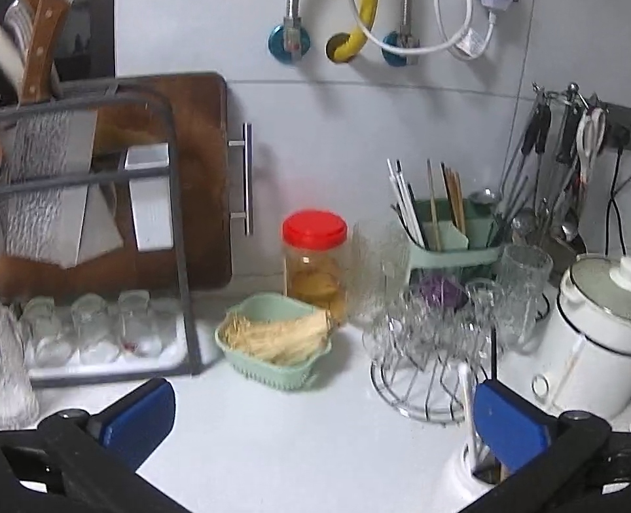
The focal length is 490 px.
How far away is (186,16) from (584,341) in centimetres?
65.4

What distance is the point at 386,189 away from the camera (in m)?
0.76

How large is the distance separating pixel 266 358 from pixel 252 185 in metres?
0.25

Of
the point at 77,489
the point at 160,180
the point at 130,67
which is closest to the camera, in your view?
the point at 77,489

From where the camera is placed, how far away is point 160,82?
58.5 cm

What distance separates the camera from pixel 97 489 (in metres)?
0.07

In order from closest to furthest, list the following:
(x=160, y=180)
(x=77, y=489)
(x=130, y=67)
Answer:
(x=77, y=489) → (x=160, y=180) → (x=130, y=67)

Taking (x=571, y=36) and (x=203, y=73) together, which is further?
(x=571, y=36)

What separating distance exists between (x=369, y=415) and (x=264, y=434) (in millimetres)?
136

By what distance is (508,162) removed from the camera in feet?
2.58

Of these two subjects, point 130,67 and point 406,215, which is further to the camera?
point 406,215

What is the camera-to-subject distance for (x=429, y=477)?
51.8cm

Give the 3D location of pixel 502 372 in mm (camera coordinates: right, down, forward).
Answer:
(278, 171, 680)

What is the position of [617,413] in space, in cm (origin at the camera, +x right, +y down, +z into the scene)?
(43.7, 22.4, 58.8)

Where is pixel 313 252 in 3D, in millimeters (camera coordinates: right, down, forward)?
(-2, -6, 677)

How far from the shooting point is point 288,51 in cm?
61.6

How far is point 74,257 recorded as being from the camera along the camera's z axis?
534 mm

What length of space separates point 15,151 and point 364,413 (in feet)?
1.70

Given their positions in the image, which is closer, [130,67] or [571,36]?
[130,67]

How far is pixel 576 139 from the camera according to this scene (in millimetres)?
660

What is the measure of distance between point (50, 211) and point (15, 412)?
258 millimetres

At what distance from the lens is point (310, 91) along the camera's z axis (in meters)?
0.66

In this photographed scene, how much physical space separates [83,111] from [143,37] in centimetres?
17.8
